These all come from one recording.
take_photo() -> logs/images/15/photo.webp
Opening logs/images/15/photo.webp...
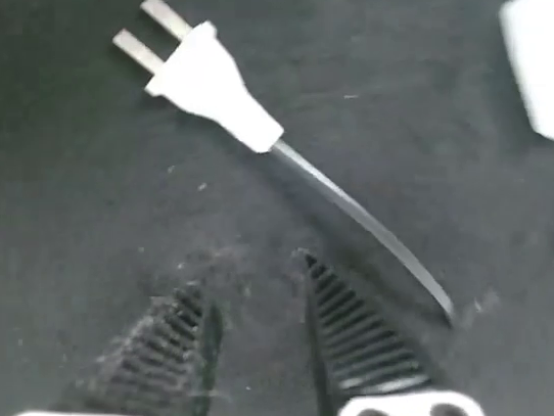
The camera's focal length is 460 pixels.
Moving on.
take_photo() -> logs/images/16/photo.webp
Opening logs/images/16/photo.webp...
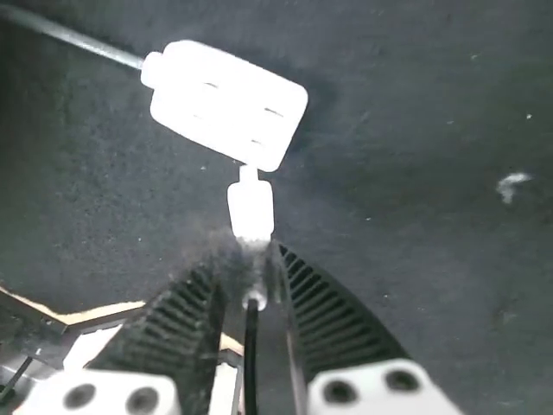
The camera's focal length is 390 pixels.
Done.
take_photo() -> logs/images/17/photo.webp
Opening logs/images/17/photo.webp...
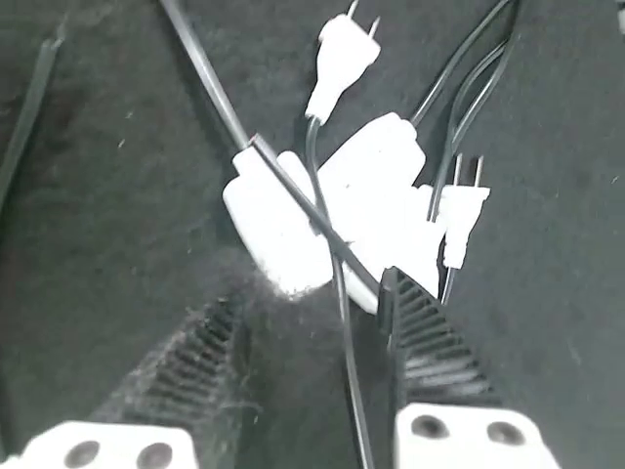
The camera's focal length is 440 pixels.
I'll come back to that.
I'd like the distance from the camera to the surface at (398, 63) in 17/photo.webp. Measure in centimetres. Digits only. 20.0
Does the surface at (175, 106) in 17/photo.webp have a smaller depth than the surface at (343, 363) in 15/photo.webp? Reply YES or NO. NO
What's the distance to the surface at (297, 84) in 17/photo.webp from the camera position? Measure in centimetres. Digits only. 18.0
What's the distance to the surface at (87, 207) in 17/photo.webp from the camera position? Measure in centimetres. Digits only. 15.0
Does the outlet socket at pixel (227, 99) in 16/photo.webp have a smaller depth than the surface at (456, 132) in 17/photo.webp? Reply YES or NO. YES
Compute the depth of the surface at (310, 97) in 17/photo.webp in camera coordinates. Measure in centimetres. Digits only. 18.2
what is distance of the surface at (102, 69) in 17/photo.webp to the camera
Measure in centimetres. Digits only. 15.0
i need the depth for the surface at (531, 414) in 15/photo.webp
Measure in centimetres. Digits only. 23.7
